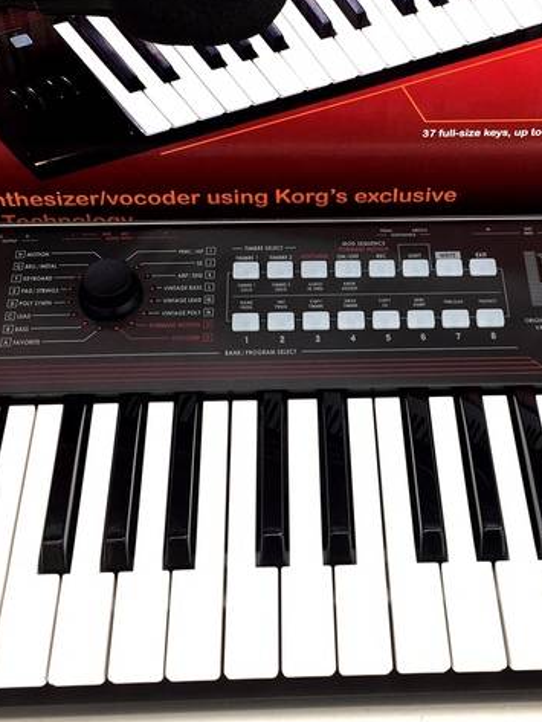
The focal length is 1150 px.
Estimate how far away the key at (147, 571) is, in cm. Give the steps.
Opposite edges: (158, 402), (135, 683)
Real size: about 12.7 cm
Apparent size = sqrt((158 - 135)^2 + (683 - 402)^2) = 282 px
Distance = focal length * real size / apparent size = 1150 * 12.7 / 282 = 51.8 cm
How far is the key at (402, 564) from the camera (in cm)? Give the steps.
Opposite edges: (393, 398), (425, 672)
Real size: about 12.5 cm
Apparent size = sqrt((425 - 393)^2 + (672 - 398)^2) = 276 px
Distance = focal length * real size / apparent size = 1150 * 12.5 / 276 = 52.1 cm
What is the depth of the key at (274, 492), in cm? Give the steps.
Opposite edges: (272, 394), (272, 566)
Real size: about 8.0 cm
Apparent size = 566 - 394 = 172 px
Distance = focal length * real size / apparent size = 1150 * 8.0 / 172 = 53.5 cm
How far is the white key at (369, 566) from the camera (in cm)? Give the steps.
Opposite edges: (353, 399), (366, 676)
Real size: about 12.7 cm
Apparent size = sqrt((366 - 353)^2 + (676 - 399)^2) = 277 px
Distance = focal length * real size / apparent size = 1150 * 12.7 / 277 = 52.7 cm
